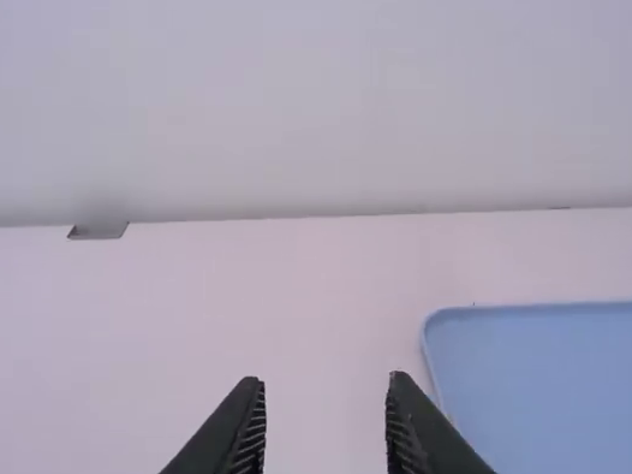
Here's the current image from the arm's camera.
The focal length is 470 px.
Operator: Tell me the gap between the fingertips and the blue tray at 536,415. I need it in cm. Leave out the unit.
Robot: 32.5
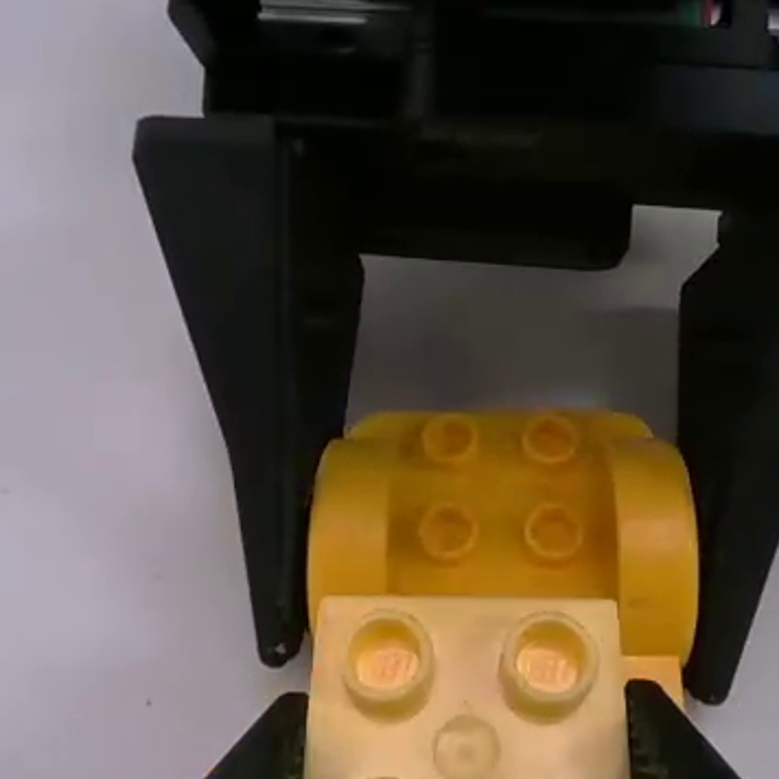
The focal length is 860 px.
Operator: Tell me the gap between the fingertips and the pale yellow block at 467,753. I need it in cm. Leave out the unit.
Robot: 1.1
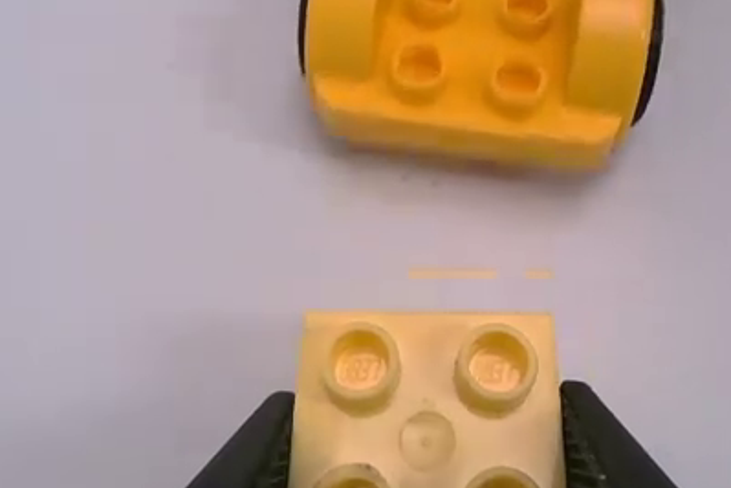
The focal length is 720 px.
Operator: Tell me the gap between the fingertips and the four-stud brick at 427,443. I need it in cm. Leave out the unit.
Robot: 1.0
